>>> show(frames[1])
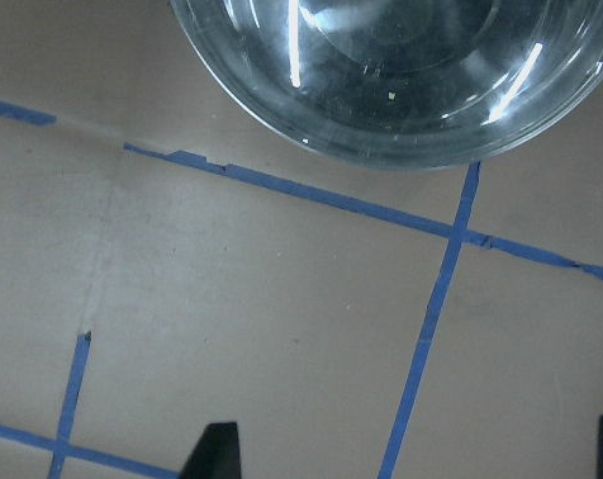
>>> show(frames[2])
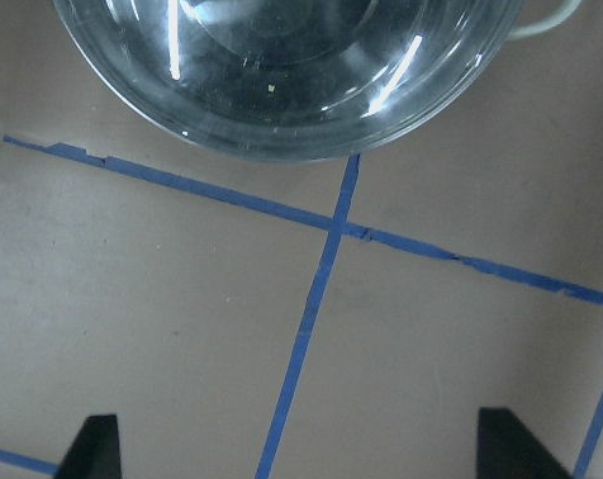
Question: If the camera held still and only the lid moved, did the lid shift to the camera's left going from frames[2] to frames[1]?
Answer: no

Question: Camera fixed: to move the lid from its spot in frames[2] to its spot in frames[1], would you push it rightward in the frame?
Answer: yes

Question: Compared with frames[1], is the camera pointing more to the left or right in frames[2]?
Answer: right

